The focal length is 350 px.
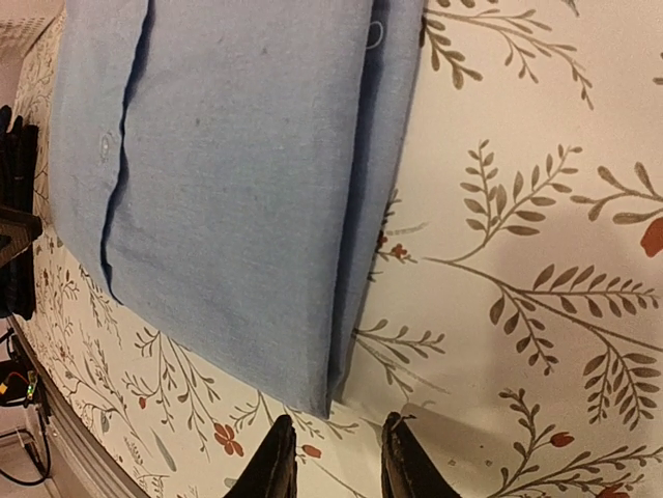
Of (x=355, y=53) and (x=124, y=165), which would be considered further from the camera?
(x=124, y=165)

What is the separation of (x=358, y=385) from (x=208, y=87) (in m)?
0.12

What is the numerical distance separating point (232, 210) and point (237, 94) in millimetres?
39

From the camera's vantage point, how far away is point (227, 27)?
110 millimetres

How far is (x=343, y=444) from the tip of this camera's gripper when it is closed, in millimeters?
24

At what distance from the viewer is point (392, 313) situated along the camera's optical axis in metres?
0.10

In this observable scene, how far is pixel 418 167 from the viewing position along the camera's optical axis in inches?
3.67

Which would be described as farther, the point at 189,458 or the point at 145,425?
the point at 145,425

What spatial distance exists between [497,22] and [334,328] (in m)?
0.10

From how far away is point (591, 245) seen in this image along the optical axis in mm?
72

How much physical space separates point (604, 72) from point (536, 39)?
21 mm

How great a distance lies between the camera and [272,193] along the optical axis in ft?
0.35

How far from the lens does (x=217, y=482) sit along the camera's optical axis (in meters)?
0.15

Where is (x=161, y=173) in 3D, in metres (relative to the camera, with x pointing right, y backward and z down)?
(-0.073, -0.136, -0.031)

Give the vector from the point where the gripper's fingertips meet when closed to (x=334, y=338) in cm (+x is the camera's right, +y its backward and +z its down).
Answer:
(-0.1, -1.2, -2.5)

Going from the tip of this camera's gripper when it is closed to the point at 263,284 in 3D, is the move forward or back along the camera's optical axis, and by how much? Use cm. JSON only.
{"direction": "forward", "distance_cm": 1.9}

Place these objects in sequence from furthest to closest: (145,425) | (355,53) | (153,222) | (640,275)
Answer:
(145,425), (153,222), (355,53), (640,275)

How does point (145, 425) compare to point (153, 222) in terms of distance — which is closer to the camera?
point (153, 222)

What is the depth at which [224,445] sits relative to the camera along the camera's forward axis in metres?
0.14

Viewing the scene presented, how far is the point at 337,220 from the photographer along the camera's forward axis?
9.7 cm

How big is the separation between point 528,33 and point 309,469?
16.3cm

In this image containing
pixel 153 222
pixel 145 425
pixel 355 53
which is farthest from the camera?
pixel 145 425

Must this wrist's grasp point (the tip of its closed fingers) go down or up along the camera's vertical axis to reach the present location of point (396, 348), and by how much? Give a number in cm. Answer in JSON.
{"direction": "up", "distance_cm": 2.3}

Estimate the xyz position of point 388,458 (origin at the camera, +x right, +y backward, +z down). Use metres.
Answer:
(0.014, -0.078, 0.054)

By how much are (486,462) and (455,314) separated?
1.90 inches

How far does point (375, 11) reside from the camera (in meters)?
0.09

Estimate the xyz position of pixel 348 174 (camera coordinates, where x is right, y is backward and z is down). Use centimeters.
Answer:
(0.4, -9.5, -2.0)
